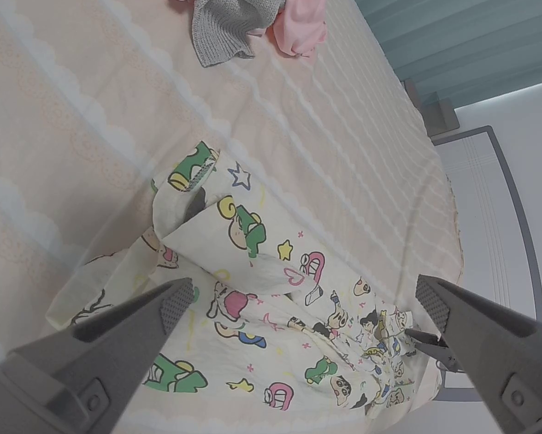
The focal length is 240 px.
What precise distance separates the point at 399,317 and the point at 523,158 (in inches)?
50.70

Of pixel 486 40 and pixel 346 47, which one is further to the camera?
pixel 486 40

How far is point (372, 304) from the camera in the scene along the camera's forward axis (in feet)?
1.209

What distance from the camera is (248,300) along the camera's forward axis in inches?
7.83

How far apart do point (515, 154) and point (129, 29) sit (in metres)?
1.672

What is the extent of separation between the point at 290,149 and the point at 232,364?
0.231m

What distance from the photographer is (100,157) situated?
141 mm

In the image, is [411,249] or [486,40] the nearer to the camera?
[411,249]

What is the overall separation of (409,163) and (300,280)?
2.506 feet

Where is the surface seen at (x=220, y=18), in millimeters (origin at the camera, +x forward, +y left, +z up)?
(198, 62, 206)

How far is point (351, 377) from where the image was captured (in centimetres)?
29.6

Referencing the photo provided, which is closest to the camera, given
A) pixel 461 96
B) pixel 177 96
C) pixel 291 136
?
pixel 177 96

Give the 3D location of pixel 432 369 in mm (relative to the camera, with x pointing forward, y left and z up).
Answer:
(630, -497, -531)

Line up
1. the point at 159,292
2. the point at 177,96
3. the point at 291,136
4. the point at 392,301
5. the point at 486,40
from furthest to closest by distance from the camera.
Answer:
1. the point at 486,40
2. the point at 392,301
3. the point at 291,136
4. the point at 177,96
5. the point at 159,292

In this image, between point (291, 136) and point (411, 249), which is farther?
point (411, 249)

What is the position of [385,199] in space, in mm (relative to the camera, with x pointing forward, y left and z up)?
(513, -261, 35)

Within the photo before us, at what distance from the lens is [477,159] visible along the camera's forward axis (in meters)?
1.054

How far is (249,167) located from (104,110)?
0.137 m

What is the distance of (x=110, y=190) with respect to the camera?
0.478 ft

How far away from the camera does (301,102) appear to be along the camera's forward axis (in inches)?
12.45

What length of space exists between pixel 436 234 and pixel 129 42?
0.915m

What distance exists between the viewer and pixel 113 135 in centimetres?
14.6

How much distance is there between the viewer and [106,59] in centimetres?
13.8
